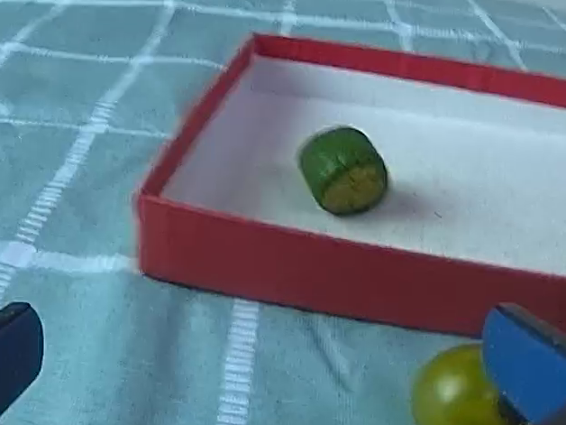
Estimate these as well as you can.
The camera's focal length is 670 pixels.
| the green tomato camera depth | 16.1 centimetres |
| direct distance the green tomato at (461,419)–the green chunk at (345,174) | 12.3 centimetres |
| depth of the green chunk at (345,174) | 26.7 centimetres |
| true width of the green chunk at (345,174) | 3.1 centimetres |
